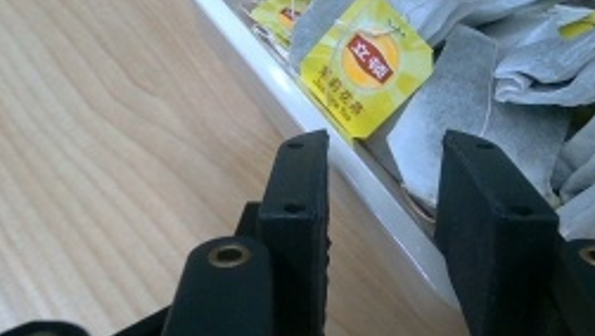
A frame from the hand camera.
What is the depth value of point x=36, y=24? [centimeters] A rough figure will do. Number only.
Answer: 22
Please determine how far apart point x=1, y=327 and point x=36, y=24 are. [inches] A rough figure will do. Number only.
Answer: 5
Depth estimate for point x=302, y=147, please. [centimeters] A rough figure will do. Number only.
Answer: 10
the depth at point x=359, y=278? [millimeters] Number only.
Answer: 161
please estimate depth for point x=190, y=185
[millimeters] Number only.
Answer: 179
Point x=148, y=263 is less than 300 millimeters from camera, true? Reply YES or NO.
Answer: YES
